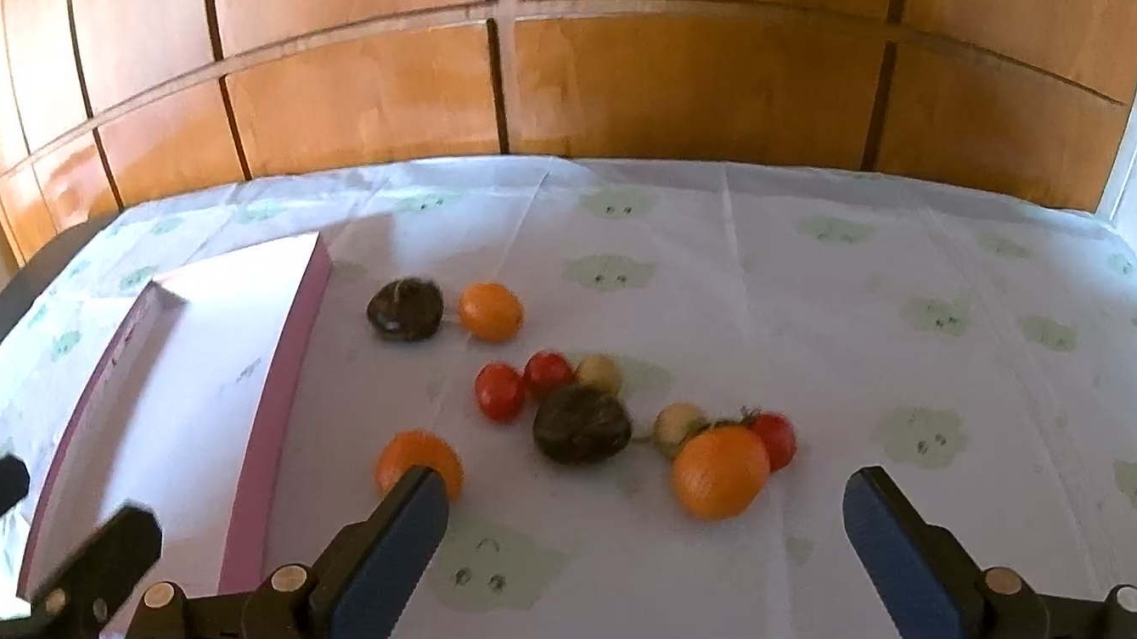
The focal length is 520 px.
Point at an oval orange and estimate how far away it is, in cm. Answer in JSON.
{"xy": [487, 311], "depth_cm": 28.4}
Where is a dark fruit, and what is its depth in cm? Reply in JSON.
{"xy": [582, 425], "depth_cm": 22.9}
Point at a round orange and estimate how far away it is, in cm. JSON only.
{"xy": [719, 471], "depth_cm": 20.0}
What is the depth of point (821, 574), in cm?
19.5
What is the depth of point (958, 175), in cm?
49.5
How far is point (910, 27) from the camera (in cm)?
40.1
